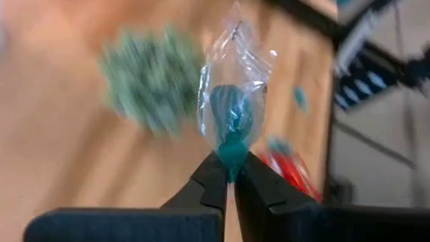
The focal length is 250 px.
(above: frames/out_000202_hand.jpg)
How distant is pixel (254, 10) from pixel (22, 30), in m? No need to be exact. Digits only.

0.48

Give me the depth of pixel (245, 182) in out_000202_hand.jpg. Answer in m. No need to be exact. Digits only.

0.08

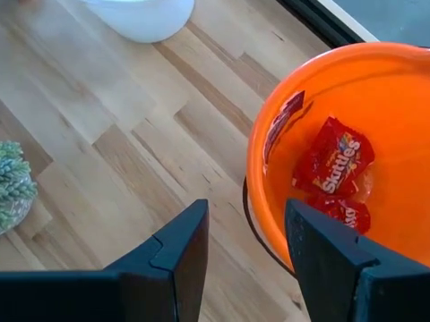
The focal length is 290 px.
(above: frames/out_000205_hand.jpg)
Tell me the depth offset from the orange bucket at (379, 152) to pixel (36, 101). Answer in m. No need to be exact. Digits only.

0.07

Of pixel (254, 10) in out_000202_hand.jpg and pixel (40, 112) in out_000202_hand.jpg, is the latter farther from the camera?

no

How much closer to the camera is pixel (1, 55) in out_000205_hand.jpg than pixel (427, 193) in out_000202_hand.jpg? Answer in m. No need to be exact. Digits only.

1.53

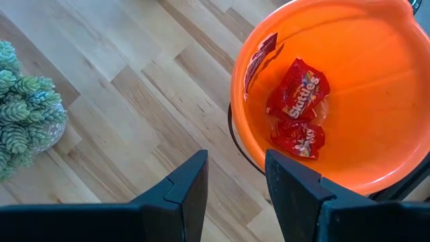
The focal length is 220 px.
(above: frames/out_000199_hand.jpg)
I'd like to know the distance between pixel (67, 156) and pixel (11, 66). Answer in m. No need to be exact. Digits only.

0.15

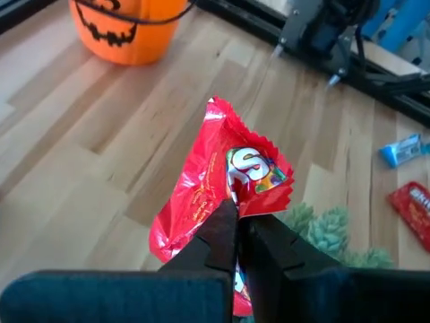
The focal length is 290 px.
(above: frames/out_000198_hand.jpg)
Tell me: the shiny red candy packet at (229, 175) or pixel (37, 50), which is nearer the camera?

shiny red candy packet at (229, 175)

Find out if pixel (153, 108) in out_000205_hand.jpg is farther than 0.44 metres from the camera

no

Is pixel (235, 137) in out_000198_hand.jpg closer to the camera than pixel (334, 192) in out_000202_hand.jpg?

yes

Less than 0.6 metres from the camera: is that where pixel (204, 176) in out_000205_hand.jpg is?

yes

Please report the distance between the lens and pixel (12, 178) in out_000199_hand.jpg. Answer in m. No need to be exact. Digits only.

0.32

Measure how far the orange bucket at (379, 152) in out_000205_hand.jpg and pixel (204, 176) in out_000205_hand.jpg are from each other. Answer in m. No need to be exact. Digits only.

0.18

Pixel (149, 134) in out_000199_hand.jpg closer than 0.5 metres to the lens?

yes

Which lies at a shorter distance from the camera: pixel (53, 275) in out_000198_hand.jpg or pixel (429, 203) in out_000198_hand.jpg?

pixel (53, 275) in out_000198_hand.jpg

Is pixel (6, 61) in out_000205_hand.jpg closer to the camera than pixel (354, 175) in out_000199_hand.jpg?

no

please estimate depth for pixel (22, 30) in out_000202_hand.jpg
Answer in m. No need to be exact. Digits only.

0.37

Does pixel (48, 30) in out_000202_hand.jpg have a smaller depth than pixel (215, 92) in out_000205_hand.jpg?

no

